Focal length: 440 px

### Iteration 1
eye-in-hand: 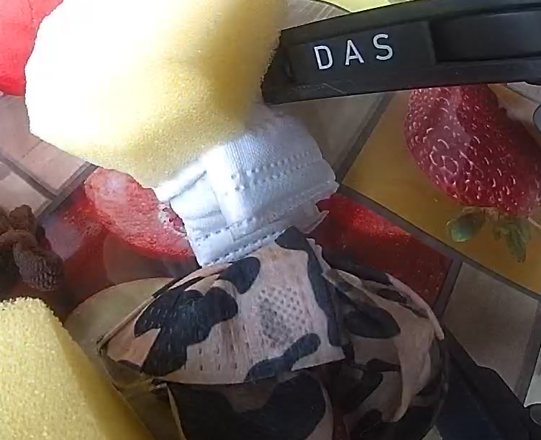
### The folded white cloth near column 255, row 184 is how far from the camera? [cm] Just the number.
10.2


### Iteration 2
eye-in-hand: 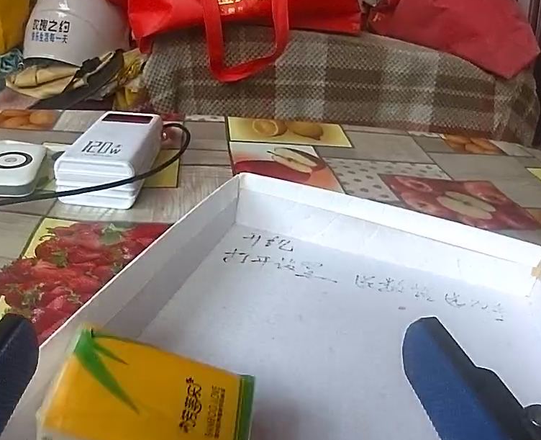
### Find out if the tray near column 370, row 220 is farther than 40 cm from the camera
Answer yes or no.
No.


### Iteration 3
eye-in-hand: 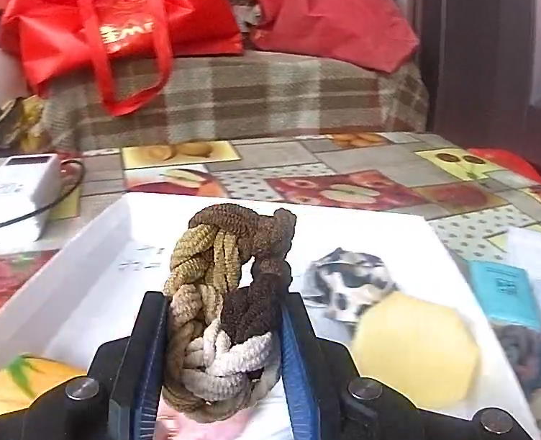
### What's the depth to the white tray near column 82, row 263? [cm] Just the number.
28.4

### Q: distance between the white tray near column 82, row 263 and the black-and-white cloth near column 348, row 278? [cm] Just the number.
17.7

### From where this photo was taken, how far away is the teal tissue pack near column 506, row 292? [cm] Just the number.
27.2


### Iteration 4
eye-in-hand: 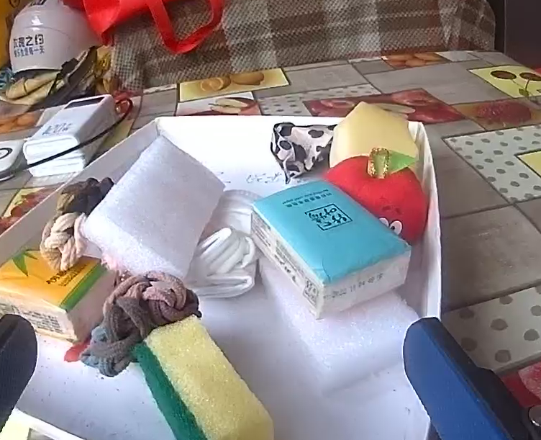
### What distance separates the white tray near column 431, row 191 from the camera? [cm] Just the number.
25.9

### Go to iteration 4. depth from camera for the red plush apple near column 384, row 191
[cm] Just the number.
24.9

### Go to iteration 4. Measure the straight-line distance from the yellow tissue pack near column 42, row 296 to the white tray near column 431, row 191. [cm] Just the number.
23.1

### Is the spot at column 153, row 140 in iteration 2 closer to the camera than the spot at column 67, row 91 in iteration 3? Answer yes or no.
Yes.

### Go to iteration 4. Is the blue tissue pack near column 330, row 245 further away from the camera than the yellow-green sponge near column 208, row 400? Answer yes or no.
Yes.

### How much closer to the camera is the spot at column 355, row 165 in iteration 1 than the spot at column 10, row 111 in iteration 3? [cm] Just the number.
55.8

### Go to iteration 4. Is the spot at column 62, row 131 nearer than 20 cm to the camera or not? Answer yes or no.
No.

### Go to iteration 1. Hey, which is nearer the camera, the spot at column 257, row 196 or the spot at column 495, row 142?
spot at column 257, row 196

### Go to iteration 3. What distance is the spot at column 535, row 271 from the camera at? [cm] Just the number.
31.9

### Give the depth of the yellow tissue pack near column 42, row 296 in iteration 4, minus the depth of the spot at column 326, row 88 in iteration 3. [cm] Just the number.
-57.9

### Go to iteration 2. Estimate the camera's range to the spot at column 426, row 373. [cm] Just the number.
10.1

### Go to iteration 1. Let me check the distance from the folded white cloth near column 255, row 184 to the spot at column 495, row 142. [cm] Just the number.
11.7

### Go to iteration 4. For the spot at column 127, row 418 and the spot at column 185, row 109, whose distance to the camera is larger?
spot at column 185, row 109

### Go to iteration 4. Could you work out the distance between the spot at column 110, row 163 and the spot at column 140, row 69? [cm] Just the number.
47.3

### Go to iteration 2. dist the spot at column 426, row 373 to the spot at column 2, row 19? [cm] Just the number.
85.3

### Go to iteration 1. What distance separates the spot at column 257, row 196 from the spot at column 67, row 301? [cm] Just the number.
6.2

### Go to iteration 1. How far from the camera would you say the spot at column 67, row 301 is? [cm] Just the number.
11.4

